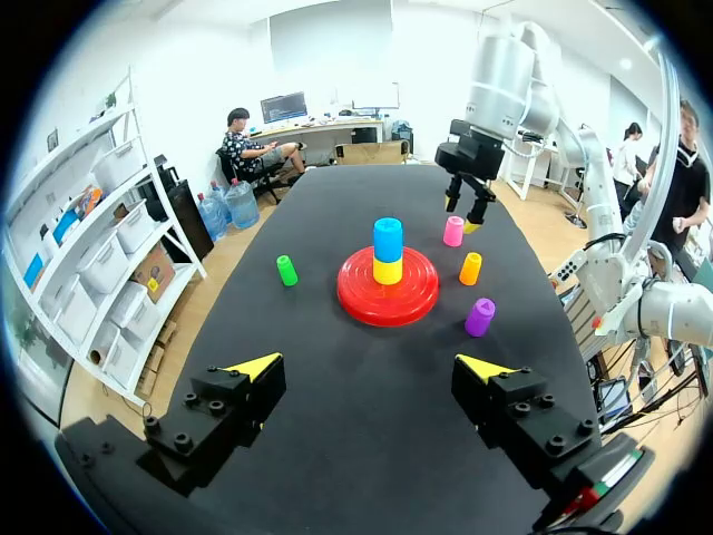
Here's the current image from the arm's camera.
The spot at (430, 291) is 2.1 cm above the table.
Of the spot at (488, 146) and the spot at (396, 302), the spot at (396, 302) is lower.
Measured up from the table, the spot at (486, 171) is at 17.8 cm.
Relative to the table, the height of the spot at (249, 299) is 0.0 cm.
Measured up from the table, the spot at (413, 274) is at 2.2 cm.
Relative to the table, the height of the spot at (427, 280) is 2.2 cm.
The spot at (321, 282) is 0.0 cm above the table.
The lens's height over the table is 29.8 cm.
